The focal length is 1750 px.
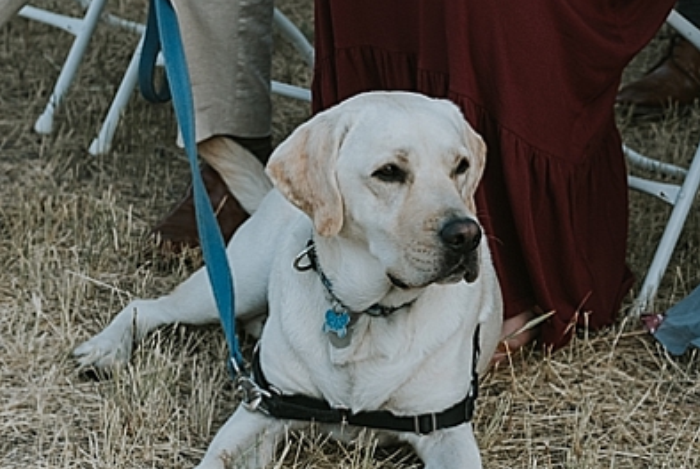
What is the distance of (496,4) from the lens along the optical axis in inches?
120

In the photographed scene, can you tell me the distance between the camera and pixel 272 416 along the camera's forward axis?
2.88 meters

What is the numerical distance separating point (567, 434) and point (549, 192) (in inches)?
17.9

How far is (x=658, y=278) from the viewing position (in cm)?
338

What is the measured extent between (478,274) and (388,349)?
7.3 inches

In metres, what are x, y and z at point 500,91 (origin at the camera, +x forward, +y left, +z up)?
(3.09, -0.27, 0.25)

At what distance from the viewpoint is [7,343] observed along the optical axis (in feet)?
11.2

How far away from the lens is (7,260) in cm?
376

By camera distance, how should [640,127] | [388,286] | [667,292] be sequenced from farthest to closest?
1. [640,127]
2. [667,292]
3. [388,286]

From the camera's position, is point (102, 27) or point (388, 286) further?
point (102, 27)

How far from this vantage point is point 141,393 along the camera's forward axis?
3.15 m

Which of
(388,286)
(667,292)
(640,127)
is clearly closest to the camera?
(388,286)

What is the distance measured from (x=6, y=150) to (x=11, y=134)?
100 mm

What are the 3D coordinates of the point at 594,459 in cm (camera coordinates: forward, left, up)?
(289, -40, -37)

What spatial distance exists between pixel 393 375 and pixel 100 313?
3.05 ft

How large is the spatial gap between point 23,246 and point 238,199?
509mm

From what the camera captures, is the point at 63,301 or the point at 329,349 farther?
the point at 63,301

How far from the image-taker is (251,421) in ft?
9.45

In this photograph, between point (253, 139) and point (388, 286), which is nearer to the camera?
point (388, 286)

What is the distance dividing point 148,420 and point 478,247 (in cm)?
71

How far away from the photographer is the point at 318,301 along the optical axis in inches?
112

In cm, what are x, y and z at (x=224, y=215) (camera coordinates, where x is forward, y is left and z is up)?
(372, 26, 4)

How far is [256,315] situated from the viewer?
10.8ft
